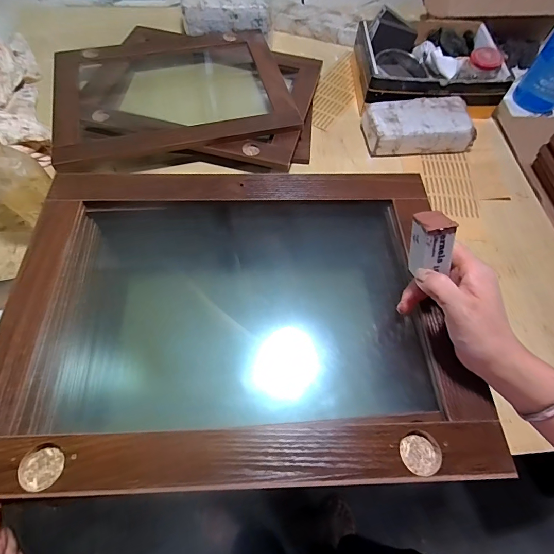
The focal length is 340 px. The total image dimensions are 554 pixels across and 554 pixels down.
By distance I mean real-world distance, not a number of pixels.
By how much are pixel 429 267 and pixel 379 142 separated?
1.562 feet

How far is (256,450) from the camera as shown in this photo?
0.285 metres

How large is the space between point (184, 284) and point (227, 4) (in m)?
0.697

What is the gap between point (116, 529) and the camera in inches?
44.69

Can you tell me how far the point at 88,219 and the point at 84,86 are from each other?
479mm

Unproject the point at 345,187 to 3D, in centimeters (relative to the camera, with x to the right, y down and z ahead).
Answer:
(8.9, -11.7, 43.9)

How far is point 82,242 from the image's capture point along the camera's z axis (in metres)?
0.405

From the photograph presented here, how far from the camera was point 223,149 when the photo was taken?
26.06 inches

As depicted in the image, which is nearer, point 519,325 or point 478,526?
point 519,325

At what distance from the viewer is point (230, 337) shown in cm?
61.8

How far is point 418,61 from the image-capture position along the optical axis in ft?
2.554

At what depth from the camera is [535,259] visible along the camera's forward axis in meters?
0.604

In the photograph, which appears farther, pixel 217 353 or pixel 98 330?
pixel 217 353

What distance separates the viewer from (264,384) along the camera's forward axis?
61.2cm

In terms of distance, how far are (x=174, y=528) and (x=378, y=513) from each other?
70.5cm

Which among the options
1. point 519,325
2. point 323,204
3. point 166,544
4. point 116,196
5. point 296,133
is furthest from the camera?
point 166,544

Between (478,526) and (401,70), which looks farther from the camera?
(478,526)

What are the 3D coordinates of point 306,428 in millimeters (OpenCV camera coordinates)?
(25, 132, 294)

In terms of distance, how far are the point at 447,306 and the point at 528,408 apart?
11.2 centimetres

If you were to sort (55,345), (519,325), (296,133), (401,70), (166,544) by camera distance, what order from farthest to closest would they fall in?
(166,544) → (401,70) → (296,133) → (519,325) → (55,345)

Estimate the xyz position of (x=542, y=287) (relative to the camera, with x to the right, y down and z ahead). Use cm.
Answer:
(45.5, 1.7, 57.7)

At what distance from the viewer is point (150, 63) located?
2.580 ft

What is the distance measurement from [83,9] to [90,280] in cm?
102.6
